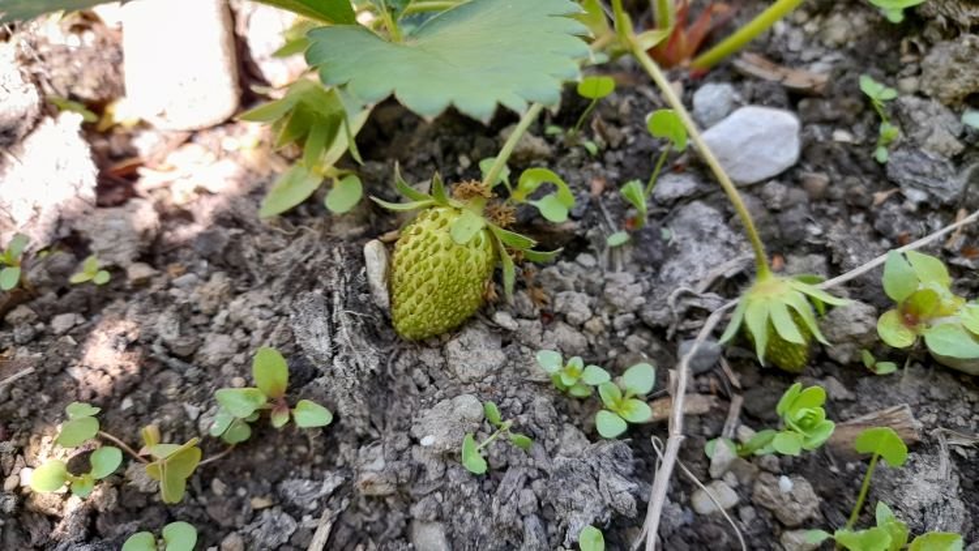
Prompt: How long is it, the green unripe strawberry at [437, 274]?
[1] 6 cm [2] 3 cm
Response: 2

Prompt: Can you measure the small green strawberry at [779, 320] to the gray rock at [756, 142]?
[1] 6 cm [2] 3 cm
Response: 1

Prompt: How wide is the green unripe strawberry at [437, 274] where the fingers would close on it?
[1] 3 cm [2] 2 cm
Response: 2

